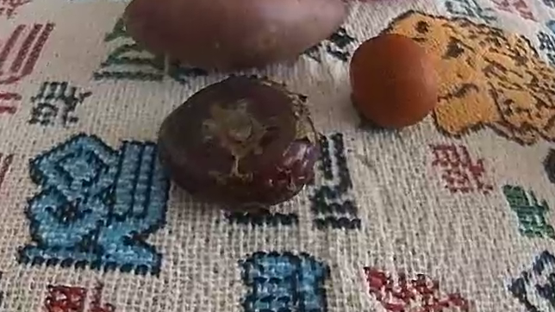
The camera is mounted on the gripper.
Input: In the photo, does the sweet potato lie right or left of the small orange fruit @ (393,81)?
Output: Left.
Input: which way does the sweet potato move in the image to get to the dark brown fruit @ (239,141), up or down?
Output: Down.
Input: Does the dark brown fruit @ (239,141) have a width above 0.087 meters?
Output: No.
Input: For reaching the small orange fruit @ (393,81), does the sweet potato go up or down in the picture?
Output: Down.
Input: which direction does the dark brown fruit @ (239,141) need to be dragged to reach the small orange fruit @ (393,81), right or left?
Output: Right.
